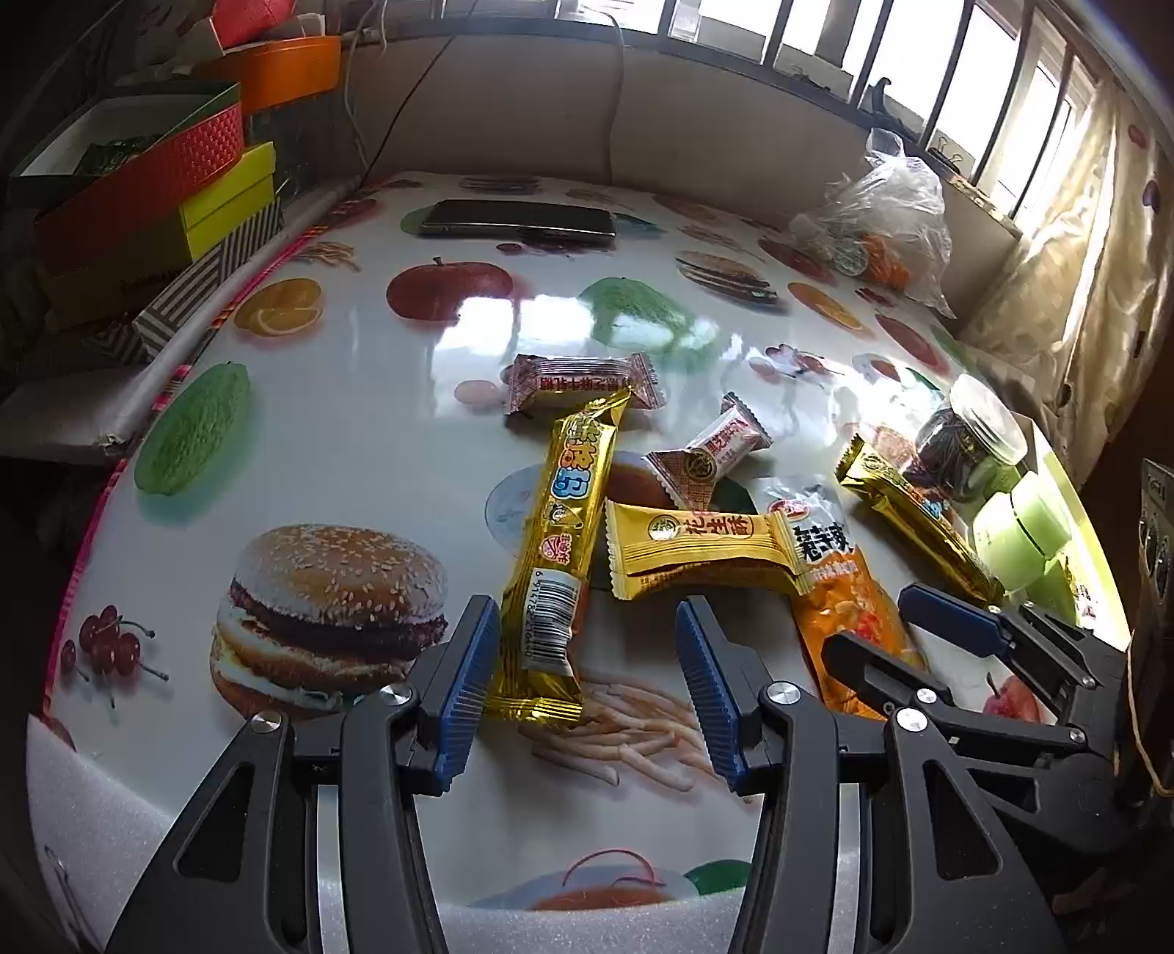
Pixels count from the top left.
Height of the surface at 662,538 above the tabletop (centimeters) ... 2
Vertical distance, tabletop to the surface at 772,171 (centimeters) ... 7
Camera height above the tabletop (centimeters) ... 15
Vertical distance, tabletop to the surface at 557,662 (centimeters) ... 2
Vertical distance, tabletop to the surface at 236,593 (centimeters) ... 0
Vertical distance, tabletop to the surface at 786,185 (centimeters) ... 6
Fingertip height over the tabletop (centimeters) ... 2
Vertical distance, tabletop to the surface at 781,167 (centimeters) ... 8
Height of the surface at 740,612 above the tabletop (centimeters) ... 0
